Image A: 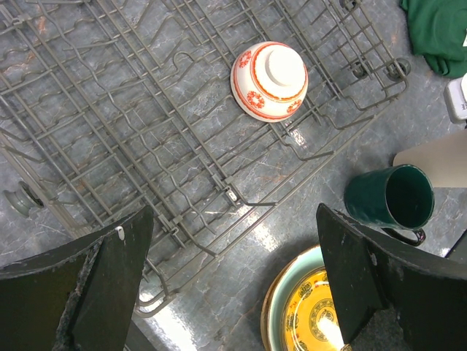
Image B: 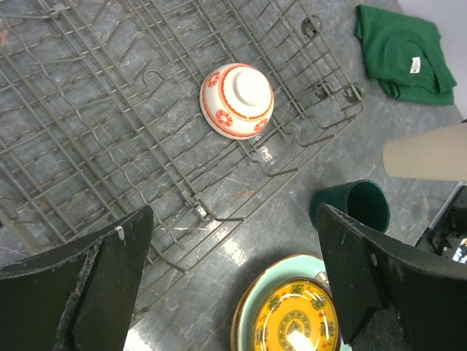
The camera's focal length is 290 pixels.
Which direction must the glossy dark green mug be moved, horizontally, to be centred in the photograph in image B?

Left.

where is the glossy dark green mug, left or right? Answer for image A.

Right.

